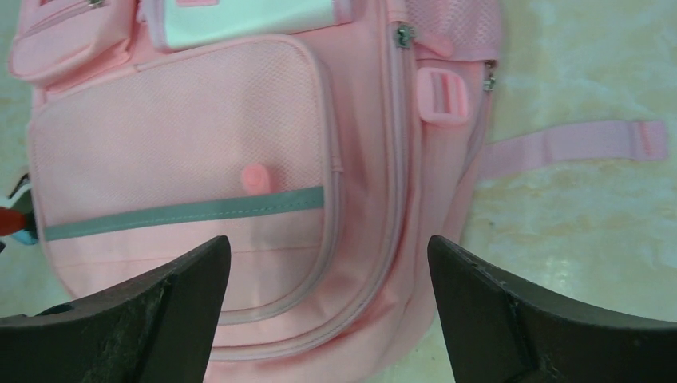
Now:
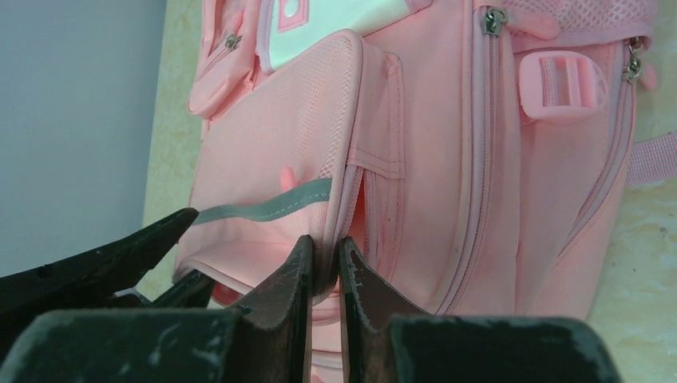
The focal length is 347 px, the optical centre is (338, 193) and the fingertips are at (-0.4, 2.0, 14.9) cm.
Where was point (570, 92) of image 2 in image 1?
[451, 103]
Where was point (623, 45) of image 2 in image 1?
[483, 64]
